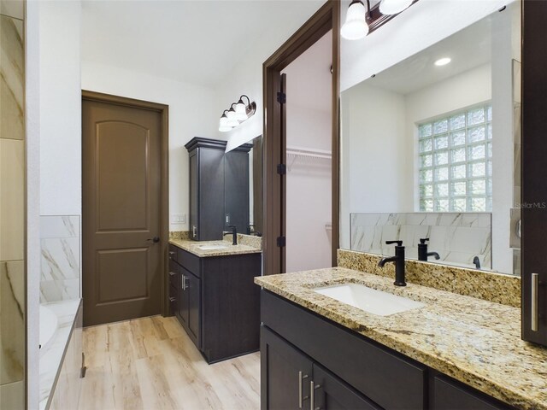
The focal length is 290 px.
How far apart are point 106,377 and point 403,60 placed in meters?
2.70

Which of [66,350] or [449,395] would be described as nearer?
[449,395]

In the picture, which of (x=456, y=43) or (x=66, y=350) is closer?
(x=456, y=43)

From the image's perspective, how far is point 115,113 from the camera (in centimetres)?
313

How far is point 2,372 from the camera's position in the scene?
67 centimetres

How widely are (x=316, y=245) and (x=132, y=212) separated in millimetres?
2035

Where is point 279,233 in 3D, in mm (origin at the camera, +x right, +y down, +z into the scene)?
(47, 240, 2424)

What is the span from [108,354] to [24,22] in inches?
98.4

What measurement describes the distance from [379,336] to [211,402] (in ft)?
4.97

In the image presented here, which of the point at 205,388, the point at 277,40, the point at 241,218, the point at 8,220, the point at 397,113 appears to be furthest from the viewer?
the point at 241,218

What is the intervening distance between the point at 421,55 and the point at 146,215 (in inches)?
118

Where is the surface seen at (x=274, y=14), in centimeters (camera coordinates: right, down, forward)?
(1, -147, 223)

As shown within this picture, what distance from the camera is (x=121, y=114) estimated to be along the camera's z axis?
3.16 m

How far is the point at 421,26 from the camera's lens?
1232 mm

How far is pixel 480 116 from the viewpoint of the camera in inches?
41.3

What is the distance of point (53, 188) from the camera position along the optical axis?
2029 millimetres

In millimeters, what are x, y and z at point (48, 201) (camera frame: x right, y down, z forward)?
(-1571, -27, 2014)

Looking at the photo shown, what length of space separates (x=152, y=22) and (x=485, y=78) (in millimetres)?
2422

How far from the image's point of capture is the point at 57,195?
205 cm

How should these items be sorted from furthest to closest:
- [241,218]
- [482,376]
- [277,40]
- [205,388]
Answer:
[241,218] > [277,40] > [205,388] > [482,376]

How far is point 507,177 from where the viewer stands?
96 cm

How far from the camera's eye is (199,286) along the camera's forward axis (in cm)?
227

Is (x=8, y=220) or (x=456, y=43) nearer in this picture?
(x=8, y=220)
